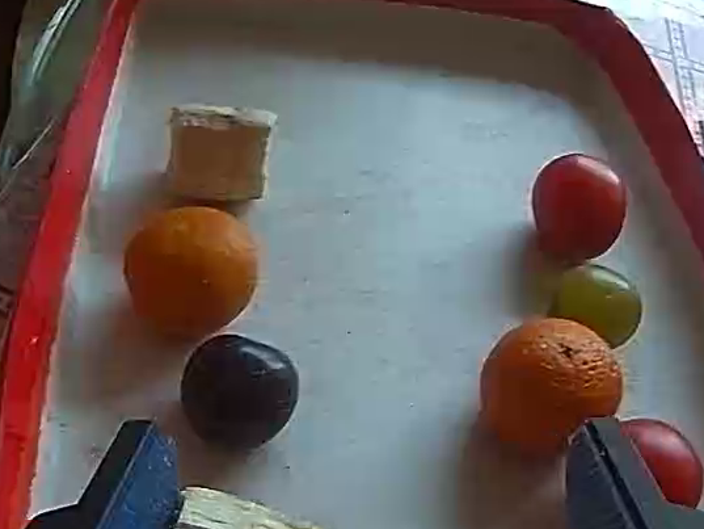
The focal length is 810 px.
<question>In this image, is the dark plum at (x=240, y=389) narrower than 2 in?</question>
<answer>Yes</answer>
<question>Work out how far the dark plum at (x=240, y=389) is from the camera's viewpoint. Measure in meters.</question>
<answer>Looks like 0.180 m.</answer>
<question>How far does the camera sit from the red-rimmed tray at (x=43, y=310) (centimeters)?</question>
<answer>The camera is 18.5 cm from the red-rimmed tray at (x=43, y=310).</answer>
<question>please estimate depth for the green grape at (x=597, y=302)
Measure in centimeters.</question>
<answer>22.0 cm, roughly.</answer>
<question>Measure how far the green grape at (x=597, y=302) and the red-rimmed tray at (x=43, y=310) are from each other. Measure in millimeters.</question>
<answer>I get 147 mm.</answer>
